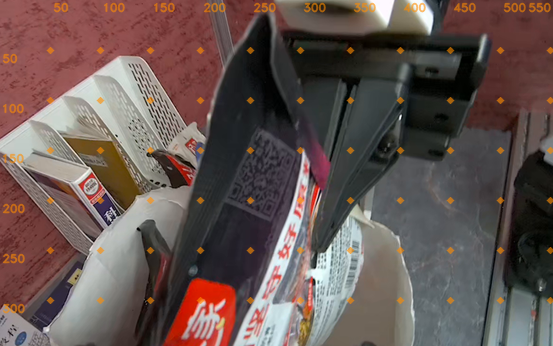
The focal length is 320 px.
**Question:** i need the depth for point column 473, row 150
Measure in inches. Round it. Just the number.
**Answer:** 28

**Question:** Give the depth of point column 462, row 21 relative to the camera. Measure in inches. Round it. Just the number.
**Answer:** 28

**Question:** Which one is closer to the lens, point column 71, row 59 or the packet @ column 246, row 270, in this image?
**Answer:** packet @ column 246, row 270

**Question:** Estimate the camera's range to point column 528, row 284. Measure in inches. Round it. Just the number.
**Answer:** 20

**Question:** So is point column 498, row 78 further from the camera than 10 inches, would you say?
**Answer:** yep

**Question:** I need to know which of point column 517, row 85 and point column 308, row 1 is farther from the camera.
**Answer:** point column 517, row 85

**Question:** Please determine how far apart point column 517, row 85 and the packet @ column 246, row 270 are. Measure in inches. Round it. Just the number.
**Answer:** 33

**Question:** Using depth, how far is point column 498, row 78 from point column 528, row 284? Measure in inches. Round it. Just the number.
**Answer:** 17

